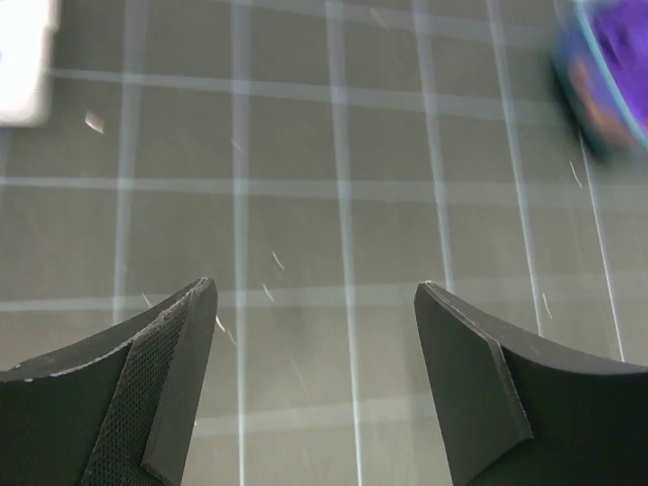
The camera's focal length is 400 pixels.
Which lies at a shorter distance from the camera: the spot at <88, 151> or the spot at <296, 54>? the spot at <88, 151>
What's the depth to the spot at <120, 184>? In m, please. 0.360 m
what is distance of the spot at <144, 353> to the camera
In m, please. 0.088 m
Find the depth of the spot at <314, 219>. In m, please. 0.395 m
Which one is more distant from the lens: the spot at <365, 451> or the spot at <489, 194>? the spot at <489, 194>
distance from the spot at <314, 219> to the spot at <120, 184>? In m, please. 0.181 m
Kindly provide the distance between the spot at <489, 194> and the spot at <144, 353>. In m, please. 0.433 m
